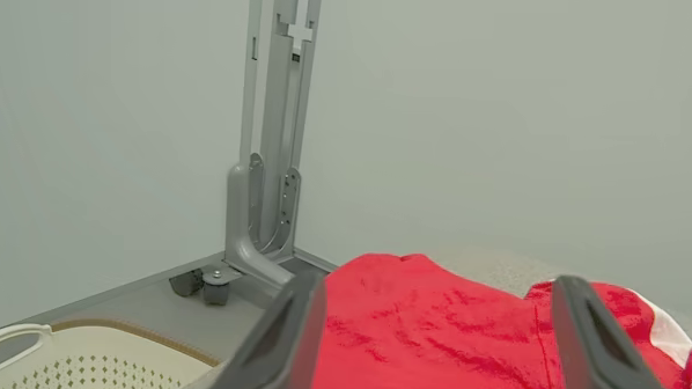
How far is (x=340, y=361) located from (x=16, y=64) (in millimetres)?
588

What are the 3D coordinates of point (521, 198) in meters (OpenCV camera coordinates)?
(0.284, 0.004, 0.884)

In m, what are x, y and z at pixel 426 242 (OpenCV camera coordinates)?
(0.147, 0.083, 0.995)

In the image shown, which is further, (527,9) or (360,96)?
(360,96)

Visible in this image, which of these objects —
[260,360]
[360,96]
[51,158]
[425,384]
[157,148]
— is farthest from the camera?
[360,96]

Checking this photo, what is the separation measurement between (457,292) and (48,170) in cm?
61.7

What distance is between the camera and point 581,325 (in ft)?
0.28

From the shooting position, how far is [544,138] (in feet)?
2.78

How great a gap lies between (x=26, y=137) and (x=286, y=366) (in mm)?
786

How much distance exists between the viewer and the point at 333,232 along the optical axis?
1121mm

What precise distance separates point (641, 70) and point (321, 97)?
1.805 feet

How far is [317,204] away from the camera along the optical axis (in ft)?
3.71

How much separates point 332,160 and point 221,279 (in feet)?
1.00

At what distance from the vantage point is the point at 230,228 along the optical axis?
41.84 inches

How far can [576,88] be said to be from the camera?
80.5 cm

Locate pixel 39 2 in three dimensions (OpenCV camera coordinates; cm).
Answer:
(-34.9, -22.0, 72.3)

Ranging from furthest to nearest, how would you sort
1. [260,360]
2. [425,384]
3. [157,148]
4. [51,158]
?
[157,148] > [51,158] > [425,384] > [260,360]

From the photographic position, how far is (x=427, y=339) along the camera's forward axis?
36.8 cm

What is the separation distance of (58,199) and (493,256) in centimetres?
59.4

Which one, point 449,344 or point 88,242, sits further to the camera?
point 88,242

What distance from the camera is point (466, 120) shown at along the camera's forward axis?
0.92 meters

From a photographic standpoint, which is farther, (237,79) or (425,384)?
(237,79)

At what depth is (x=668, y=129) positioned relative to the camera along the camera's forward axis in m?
0.74
